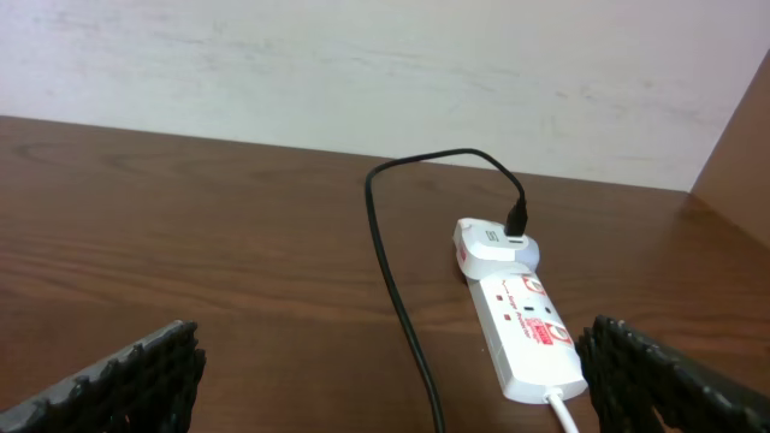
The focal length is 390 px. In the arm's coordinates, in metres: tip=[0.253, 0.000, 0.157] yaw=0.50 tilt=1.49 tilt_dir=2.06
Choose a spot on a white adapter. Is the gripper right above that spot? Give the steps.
White adapter: pixel (531, 343)
Where the gripper would land: below the picture
Offset right in the picture ≈ 0.128 m
Offset up in the picture ≈ 0.145 m
Picture right, in the arm's axes = (cos(yaw), sin(yaw)) = (cos(0.50), sin(0.50)) = (0.878, 0.479)
Picture up, in the arm's axes = (-sin(yaw), cos(yaw)) = (-0.479, 0.878)
Move = offset right * picture right + offset up * picture up = 0.128 * (0.878, 0.479) + 0.145 * (-0.479, 0.878) = (0.043, 0.189) m
Target = tip + move = (0.253, 0.000) + (0.043, 0.189) = (0.296, 0.189) m
Distance to move = sqrt(0.043^2 + 0.189^2) = 0.194 m
Lined up (within 0.02 m)? 0.194 >= 0.02, so no
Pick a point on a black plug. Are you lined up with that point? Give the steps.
Black plug: pixel (520, 224)
Where the gripper would land: below the picture
Offset right in the picture ≈ 0.143 m
Offset up in the picture ≈ 0.258 m
Picture right, in the arm's axes = (cos(yaw), sin(yaw)) = (cos(0.50), sin(0.50)) = (0.878, 0.479)
Picture up, in the arm's axes = (-sin(yaw), cos(yaw)) = (-0.479, 0.878)
Move = offset right * picture right + offset up * picture up = 0.143 * (0.878, 0.479) + 0.258 * (-0.479, 0.878) = (0.002, 0.295) m
Target = tip + move = (0.253, 0.000) + (0.002, 0.295) = (0.255, 0.295) m
Distance to move = sqrt(0.002^2 + 0.295^2) = 0.295 m
Lined up (within 0.02 m)? 0.295 >= 0.02, so no
